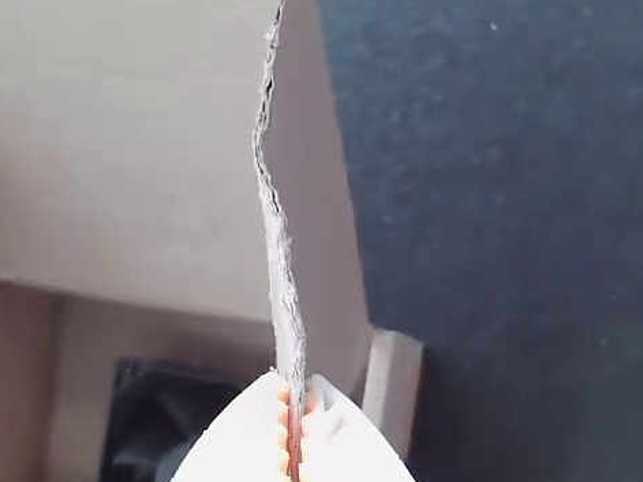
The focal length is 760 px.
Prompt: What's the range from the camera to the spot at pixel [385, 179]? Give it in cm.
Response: approximately 31.4 centimeters

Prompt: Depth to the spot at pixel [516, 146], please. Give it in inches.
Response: approximately 11.9 inches

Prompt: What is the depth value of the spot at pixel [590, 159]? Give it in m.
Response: approximately 0.294 meters

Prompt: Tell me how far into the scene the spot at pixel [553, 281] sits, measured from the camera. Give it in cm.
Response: approximately 28.8 centimeters

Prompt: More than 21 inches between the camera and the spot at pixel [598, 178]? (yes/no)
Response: no

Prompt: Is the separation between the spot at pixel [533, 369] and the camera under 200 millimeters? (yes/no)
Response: no

